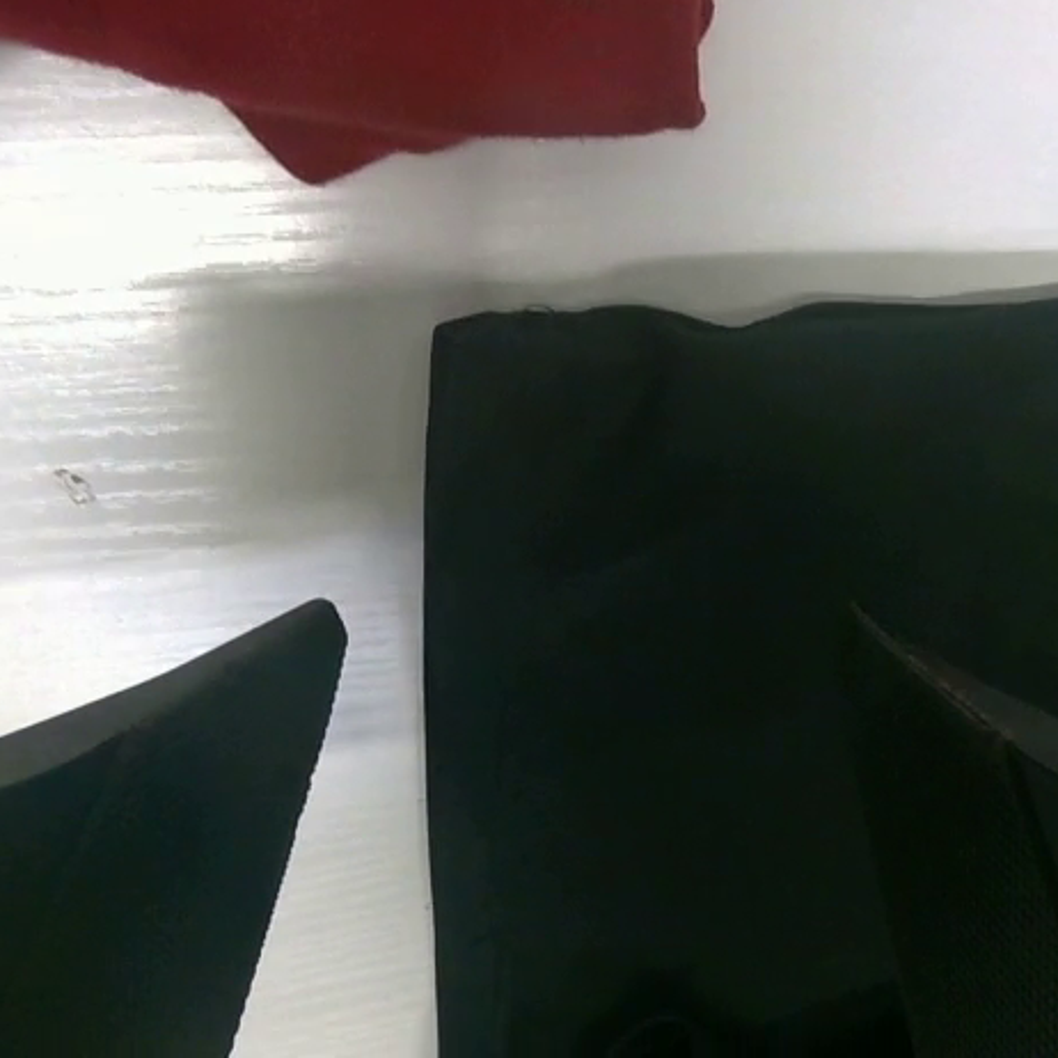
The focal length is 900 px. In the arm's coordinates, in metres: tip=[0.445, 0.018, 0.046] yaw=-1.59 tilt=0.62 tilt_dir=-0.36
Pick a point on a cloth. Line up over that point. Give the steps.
Cloth: pixel (351, 62)
Where the gripper would land: (554, 559)
Offset right in the image ≈ -0.031 m
Offset up in the image ≈ 0.082 m
Image right, in the arm's axes = (cos(yaw), sin(yaw)) = (cos(-1.59), sin(-1.59)) = (-0.019, -1.000)
Image up, in the arm's axes = (-sin(yaw), cos(yaw)) = (1.000, -0.019)
Move = offset right × image right + offset up × image up = -0.031 × (-0.019, -1.000) + 0.082 × (1.000, -0.019) = (0.083, 0.029) m
New position = tip + move = (0.445, 0.018) + (0.083, 0.029) = (0.528, 0.047) m
Distance to move = √(0.083² + 0.029²) = 0.088 m
Already lined up (within 0.02 m)? 0.088 ≥ 0.02, so no
